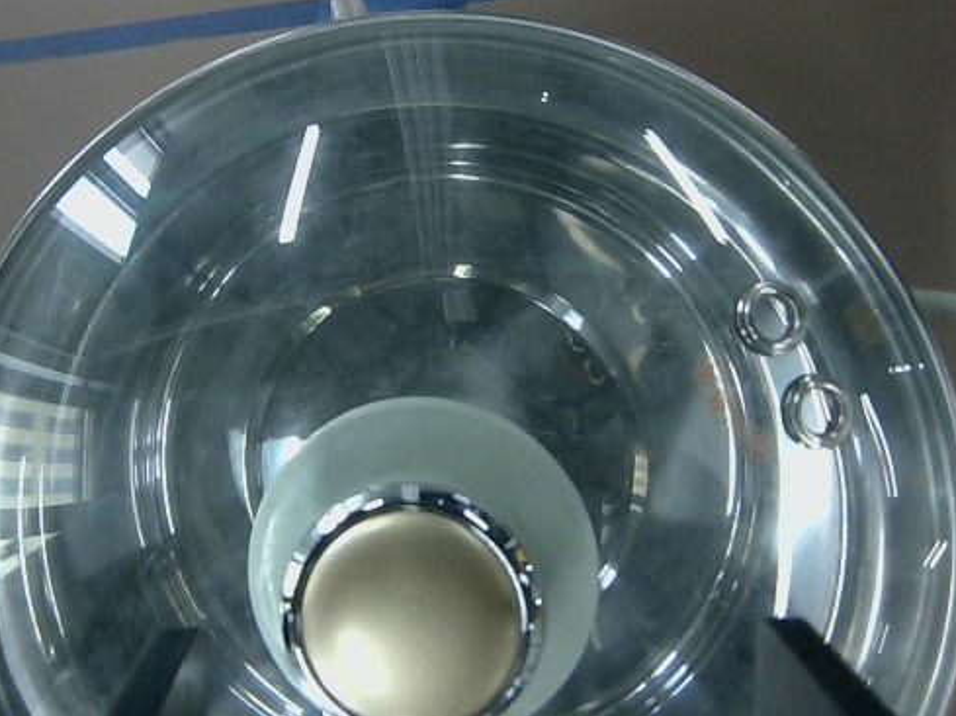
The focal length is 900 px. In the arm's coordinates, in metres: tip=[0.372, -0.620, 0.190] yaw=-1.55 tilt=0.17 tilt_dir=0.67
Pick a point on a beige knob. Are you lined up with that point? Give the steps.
Beige knob: pixel (411, 603)
Spot straight below the gripper: (474, 642)
Error right in the image ≈ -0.010 m
Error up in the image ≈ 0.009 m
Image right, in the arm's axes = (cos(yaw), sin(yaw)) = (cos(-1.55), sin(-1.55)) = (0.021, -1.000)
Image up, in the arm's axes = (-sin(yaw), cos(yaw)) = (1.000, 0.021)
Move = error right · image right + error up · image up = -0.010 · (0.021, -1.000) + 0.009 · (1.000, 0.021) = (0.009, 0.010) m
Goal = tip + move = (0.372, -0.620) + (0.009, 0.010) = (0.381, -0.610) m
Length of the move = √(0.009² + 0.010²) = 0.013 m
Lined up (within 0.02 m)? 0.013 < 0.02, so yes
